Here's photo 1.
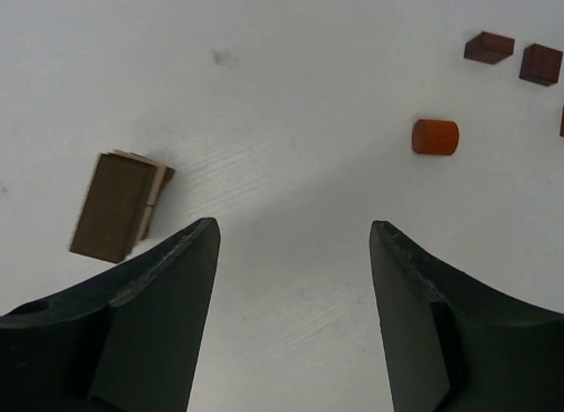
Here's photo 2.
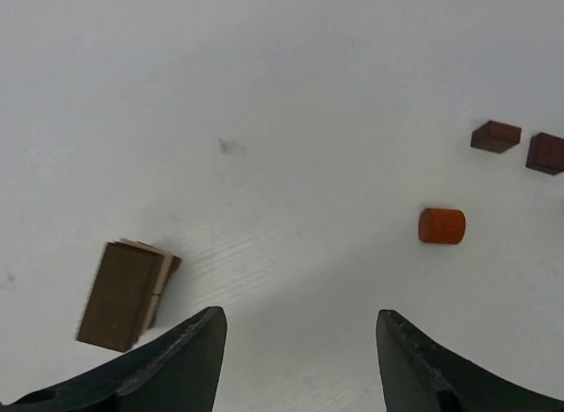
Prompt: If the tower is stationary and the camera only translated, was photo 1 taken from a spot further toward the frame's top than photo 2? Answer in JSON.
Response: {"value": "no"}

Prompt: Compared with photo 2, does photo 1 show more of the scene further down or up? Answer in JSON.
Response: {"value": "down"}

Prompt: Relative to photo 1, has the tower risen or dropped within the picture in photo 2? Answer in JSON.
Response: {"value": "dropped"}

